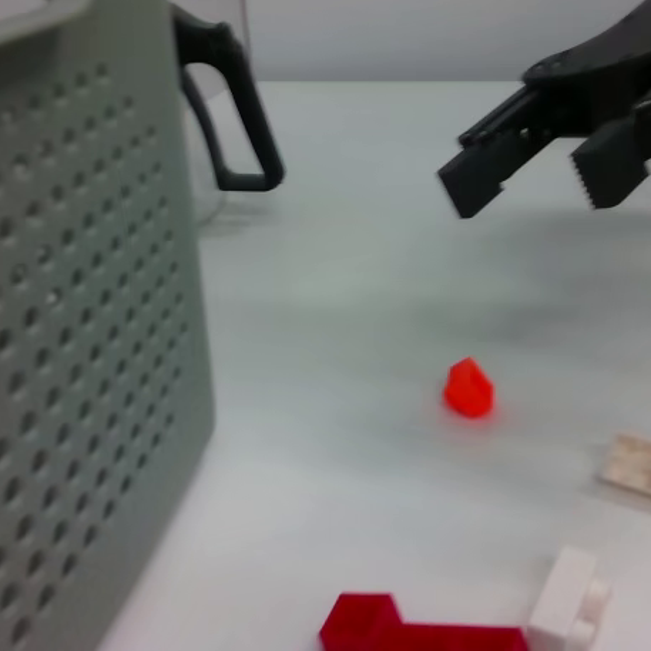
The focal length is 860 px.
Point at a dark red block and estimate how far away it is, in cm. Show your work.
Pixel: (361, 618)
Opposite edges: (325, 621), (400, 621)
Size in pixels = 400 - 325 = 75 px
Physical size ≈ 1.9 cm
Distance = focal length × physical size / size in pixels = 860 × 1.9 / 75 = 21.8 cm
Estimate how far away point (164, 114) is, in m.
0.24
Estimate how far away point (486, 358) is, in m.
0.35
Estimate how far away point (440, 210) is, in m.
0.50
